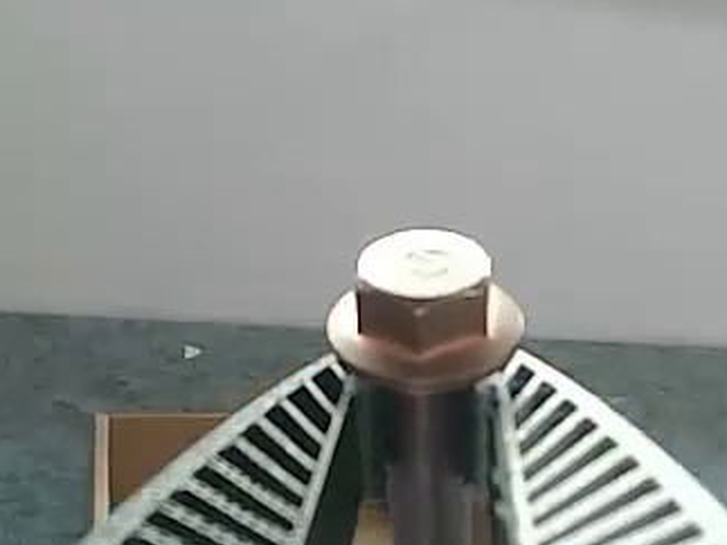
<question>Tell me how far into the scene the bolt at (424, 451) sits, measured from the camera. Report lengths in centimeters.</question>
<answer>12.7cm</answer>
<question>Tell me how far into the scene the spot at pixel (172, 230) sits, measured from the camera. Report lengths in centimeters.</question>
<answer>53.7cm</answer>
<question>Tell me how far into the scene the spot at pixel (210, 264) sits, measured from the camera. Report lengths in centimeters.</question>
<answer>55.0cm</answer>
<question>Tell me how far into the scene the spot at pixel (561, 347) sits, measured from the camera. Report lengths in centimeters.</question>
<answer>61.3cm</answer>
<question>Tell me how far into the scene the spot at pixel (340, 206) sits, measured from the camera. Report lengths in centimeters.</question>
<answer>55.0cm</answer>
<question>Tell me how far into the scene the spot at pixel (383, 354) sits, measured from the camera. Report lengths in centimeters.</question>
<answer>12.3cm</answer>
